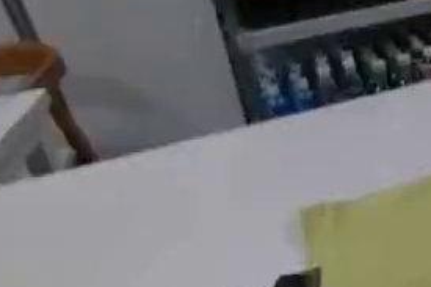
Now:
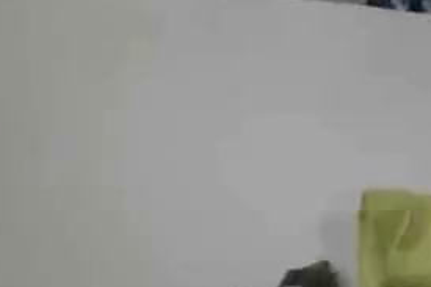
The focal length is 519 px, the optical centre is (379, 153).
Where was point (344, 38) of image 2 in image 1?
[243, 167]
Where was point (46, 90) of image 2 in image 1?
out of view
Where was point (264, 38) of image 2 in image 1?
[174, 197]
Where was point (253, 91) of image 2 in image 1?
[188, 255]
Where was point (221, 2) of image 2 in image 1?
[118, 175]
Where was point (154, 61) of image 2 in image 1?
[86, 264]
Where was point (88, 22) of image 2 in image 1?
[2, 250]
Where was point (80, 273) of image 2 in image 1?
out of view
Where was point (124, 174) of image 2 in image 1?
out of view
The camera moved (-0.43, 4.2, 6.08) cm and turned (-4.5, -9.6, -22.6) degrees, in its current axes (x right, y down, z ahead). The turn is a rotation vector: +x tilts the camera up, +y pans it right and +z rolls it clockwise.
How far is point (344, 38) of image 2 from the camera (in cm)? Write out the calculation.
Same point in image 1: (243, 167)
Lens distortion: small
With the camera's turn undone = (243, 167) rotated by (4.5, 9.6, 22.6) degrees = (343, 92)
Shift in y = 92 − 38 = 54 px
Pixels from centre = 92 − 153 = -61 px
Depth = (focal length × move down − pixels from centre × move ahead) ÷ shift = (519 × 4.2 − (-61) × 6.08) ÷ 54 = (2179.8 − (-370.88)) ÷ 54 = 2550.68 ÷ 54 = 47.2 cm
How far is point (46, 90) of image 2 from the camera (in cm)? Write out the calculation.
Same point in image 1: out of view, so can't triangulate
Depth ≈ 33.9 cm
